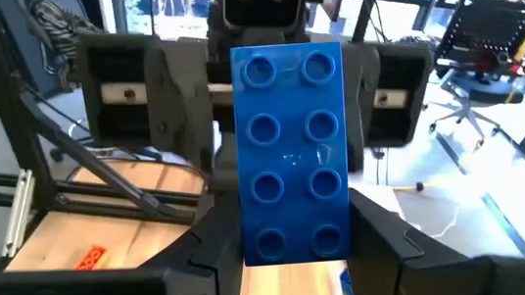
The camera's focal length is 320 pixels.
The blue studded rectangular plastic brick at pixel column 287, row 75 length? 6.3 cm
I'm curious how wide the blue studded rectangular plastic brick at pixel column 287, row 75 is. 3.1 cm
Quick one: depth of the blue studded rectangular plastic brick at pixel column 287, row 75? 9.2 cm
